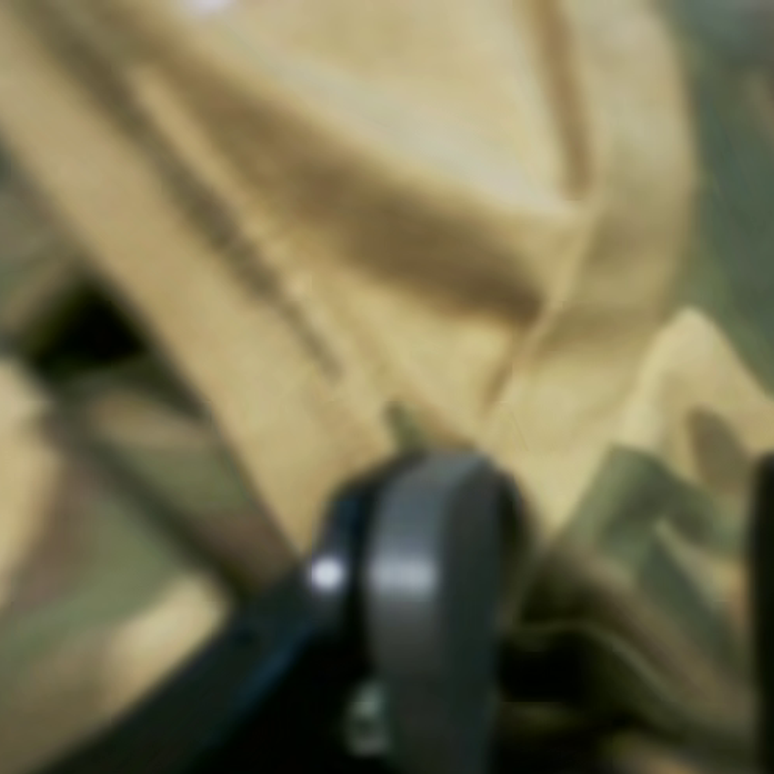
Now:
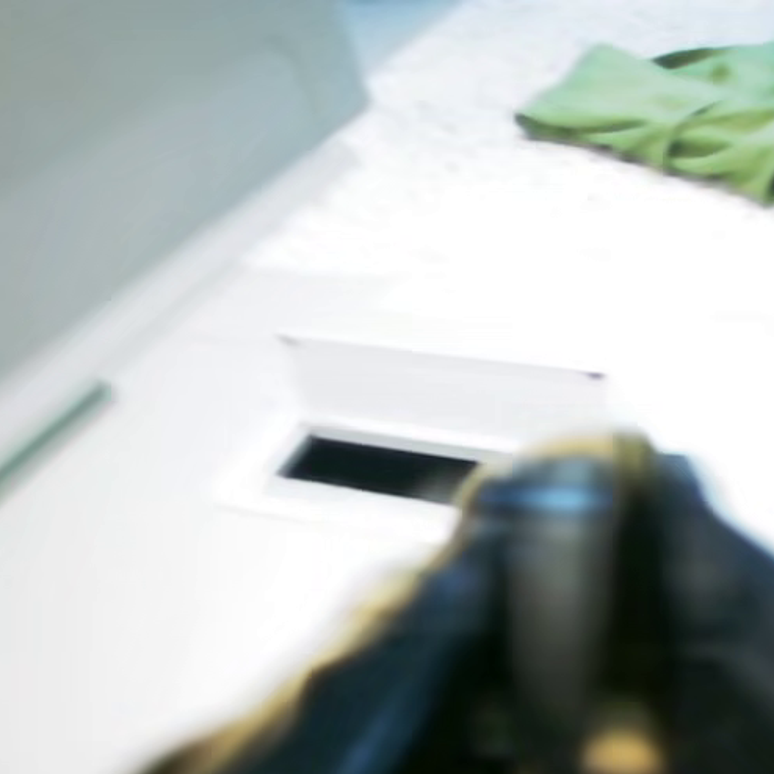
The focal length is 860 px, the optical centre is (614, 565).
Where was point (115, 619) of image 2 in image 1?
out of view
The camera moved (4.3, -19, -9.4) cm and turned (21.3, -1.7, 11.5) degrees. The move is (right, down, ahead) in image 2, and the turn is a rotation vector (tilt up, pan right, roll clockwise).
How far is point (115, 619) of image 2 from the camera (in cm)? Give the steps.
Match in image 1: out of view, so can't triangulate
Estimated depth ≈ 42.7 cm
